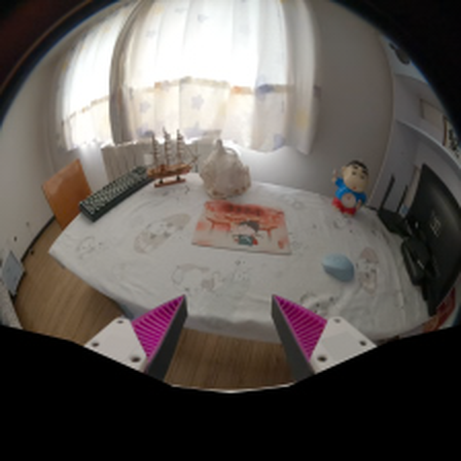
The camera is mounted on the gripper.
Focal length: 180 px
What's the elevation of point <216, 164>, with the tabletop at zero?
0.103 metres
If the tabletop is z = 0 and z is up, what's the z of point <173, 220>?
0.000 metres
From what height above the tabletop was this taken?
0.342 metres
